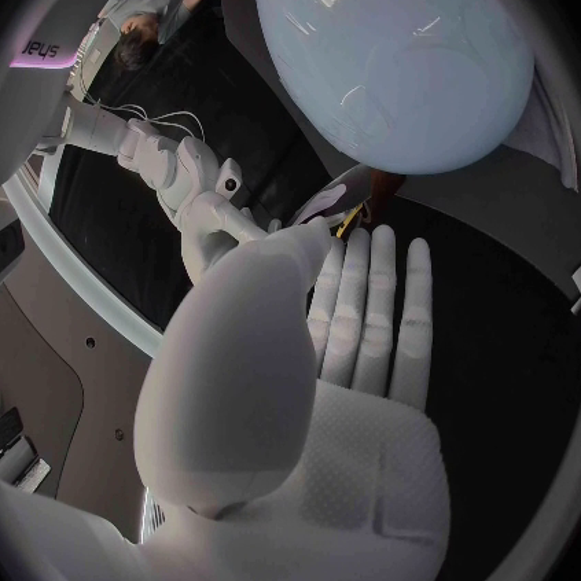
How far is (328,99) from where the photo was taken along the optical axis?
76mm

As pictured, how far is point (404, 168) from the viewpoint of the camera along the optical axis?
9.4 cm

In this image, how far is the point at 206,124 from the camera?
0.822m

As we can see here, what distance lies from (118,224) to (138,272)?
1.019 feet

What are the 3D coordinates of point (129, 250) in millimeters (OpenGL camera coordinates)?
(-1098, 219, -974)

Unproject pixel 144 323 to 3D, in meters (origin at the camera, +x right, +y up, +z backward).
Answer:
(-1.176, -0.219, -1.220)

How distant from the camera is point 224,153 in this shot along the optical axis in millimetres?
931

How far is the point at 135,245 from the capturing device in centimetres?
97.2

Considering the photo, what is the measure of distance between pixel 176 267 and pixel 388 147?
1336mm

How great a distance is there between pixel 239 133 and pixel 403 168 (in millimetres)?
1106

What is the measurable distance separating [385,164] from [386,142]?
0.061 ft

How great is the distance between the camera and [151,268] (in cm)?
107.7

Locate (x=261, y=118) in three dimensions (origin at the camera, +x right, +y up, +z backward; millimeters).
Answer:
(-155, 790, -889)

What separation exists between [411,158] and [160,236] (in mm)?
1315

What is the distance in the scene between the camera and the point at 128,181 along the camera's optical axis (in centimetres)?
79.7

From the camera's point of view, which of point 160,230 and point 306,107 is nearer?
point 306,107

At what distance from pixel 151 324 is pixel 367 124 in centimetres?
169.5

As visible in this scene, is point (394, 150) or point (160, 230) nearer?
point (394, 150)

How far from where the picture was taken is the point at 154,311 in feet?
4.044

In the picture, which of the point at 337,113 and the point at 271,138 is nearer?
the point at 337,113

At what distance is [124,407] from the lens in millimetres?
820
